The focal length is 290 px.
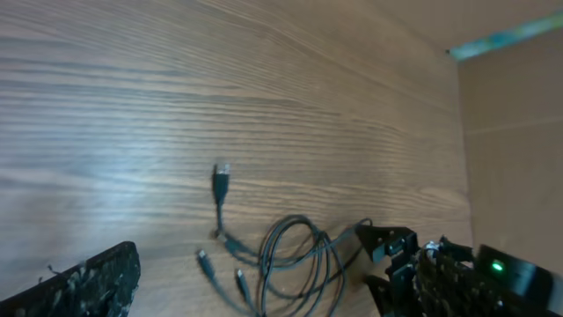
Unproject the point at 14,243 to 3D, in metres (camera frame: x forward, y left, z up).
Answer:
(0.227, 0.215, -0.068)

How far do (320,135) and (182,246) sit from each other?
0.841 ft

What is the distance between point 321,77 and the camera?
464 millimetres

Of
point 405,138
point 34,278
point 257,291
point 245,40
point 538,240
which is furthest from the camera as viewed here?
point 538,240

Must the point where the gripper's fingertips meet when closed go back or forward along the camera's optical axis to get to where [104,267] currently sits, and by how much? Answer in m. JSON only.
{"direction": "back", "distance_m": 0.019}

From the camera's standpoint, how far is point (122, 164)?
27.9cm

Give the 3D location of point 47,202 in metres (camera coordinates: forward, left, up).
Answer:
(0.242, 0.200, -0.037)

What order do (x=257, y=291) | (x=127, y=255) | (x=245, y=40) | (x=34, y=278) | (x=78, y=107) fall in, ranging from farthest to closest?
1. (x=245, y=40)
2. (x=257, y=291)
3. (x=78, y=107)
4. (x=34, y=278)
5. (x=127, y=255)

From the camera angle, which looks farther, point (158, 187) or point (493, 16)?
point (493, 16)

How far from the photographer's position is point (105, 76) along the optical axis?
278mm

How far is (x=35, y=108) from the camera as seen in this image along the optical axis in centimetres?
24.4

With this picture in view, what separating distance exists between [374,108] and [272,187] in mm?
282

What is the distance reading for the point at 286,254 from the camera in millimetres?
384

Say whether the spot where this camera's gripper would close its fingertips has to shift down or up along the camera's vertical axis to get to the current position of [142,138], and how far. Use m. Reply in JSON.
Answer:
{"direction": "up", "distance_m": 0.055}

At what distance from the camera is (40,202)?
0.239 metres

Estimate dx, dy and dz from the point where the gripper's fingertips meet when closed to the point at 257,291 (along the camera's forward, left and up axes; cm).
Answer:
(25.8, 3.0, -12.9)

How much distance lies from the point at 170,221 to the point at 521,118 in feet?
2.725

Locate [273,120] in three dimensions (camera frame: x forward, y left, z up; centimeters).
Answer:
(39.7, 1.3, 5.4)

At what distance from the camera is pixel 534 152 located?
67.4 centimetres

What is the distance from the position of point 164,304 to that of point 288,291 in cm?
16.1

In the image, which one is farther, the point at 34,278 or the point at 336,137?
the point at 336,137

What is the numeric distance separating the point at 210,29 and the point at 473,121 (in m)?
0.748

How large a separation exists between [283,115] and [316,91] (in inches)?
3.27

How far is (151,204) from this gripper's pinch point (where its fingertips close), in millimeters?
237

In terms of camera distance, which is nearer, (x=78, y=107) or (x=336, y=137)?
(x=78, y=107)

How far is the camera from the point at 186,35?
1.094 ft

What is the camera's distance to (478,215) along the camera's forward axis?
747 mm
